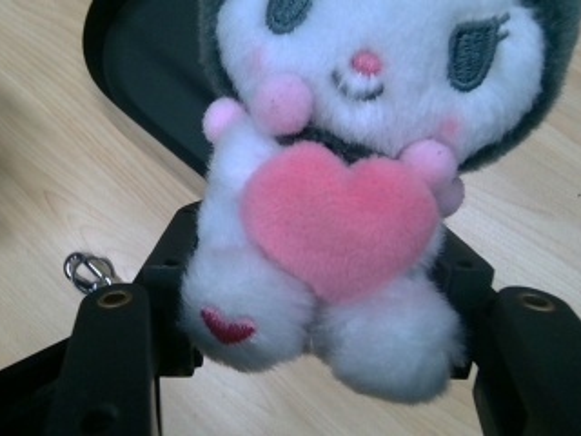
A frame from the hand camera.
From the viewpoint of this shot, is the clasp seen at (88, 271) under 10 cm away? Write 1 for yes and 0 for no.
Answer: 0
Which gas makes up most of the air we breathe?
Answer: Nitrogen
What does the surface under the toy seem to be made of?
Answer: It looks like wood, or something with a wood-grain finish.
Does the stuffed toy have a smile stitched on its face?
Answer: Yes, it has a small stitched smile under its nose.
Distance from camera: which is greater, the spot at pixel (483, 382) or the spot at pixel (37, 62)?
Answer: spot at pixel (37, 62)
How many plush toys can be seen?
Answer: Just one
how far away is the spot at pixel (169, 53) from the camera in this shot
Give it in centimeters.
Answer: 32.1
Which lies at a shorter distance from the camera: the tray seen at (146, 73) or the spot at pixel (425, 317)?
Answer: spot at pixel (425, 317)
